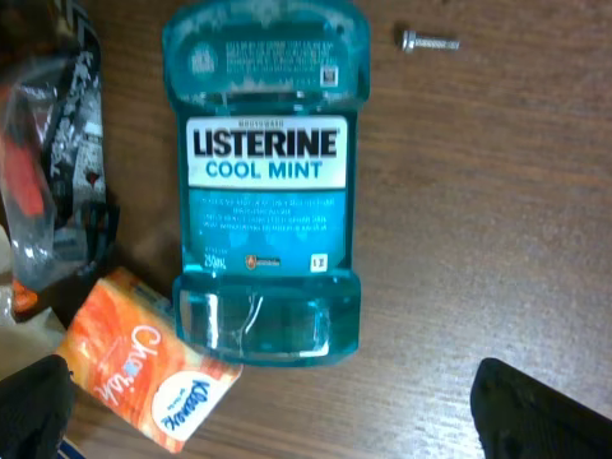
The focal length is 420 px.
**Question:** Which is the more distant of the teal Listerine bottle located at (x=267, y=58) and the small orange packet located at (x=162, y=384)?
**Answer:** The small orange packet.

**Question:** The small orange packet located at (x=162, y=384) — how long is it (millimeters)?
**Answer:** 73 mm.

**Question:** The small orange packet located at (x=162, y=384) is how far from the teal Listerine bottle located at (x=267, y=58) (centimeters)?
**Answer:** 13.9 cm.

